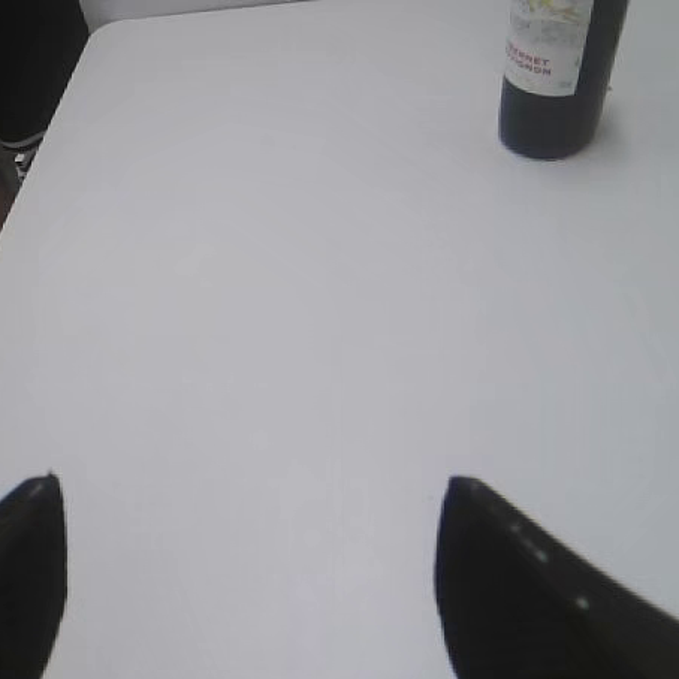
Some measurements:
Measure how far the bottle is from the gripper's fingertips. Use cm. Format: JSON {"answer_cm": 33.3}
